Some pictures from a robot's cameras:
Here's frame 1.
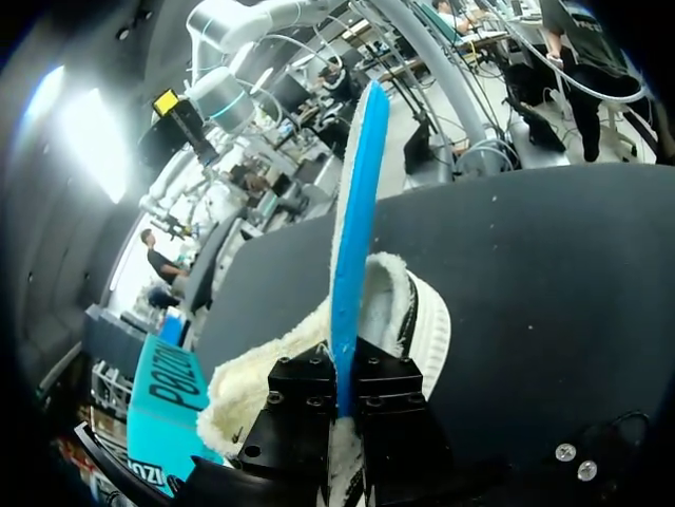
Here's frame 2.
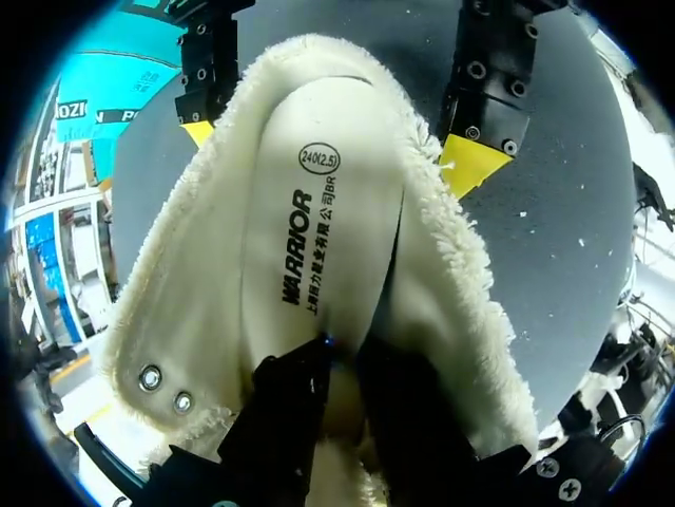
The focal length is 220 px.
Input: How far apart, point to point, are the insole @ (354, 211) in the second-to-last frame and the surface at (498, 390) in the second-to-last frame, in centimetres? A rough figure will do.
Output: 13 cm
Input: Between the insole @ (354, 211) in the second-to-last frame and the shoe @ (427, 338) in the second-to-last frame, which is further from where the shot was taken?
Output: the shoe
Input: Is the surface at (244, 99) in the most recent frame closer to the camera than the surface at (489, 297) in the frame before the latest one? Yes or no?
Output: yes
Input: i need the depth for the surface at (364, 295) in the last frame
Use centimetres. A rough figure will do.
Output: 9 cm
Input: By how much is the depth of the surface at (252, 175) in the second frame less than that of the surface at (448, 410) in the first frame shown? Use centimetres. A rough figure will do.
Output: 2 cm
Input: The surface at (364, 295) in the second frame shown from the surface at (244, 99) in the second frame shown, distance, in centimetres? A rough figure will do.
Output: 9 cm
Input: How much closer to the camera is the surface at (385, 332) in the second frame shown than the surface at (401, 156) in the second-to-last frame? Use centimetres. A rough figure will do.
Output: 158 cm
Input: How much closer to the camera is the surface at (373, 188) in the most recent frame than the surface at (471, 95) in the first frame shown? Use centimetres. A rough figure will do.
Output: 54 cm
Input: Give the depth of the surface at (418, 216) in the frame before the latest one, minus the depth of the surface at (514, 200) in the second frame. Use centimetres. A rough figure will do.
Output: 14 cm
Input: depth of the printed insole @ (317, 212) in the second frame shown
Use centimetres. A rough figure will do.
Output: 8 cm
